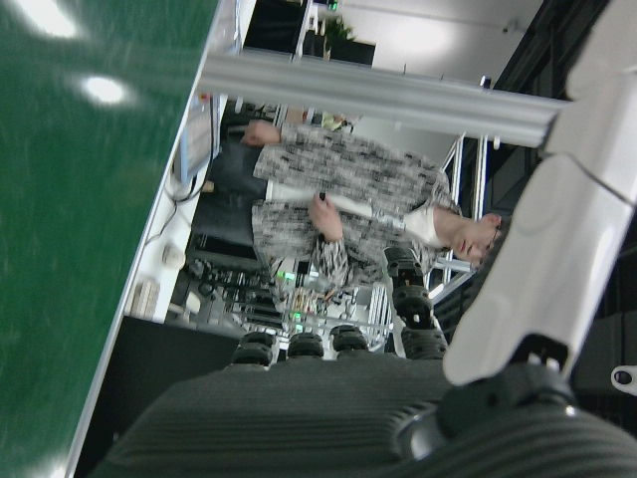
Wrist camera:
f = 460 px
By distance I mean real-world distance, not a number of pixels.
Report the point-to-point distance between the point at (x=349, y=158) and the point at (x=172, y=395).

1.381 m

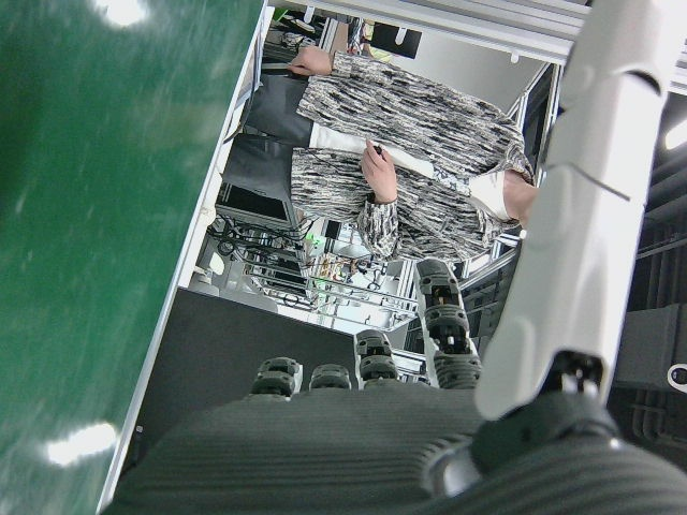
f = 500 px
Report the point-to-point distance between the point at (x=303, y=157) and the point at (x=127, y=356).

1.122 m

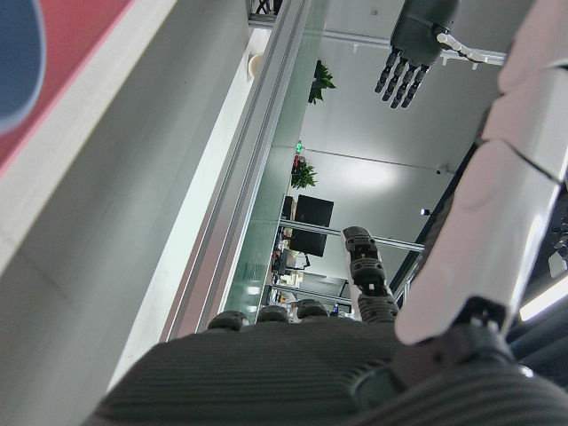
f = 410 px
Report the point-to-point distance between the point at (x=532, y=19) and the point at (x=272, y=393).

0.129 m

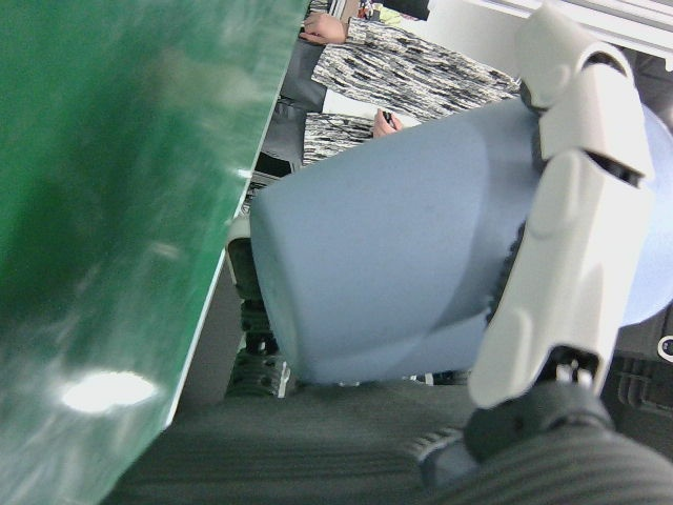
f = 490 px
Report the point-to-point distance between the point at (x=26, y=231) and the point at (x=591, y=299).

0.118 m

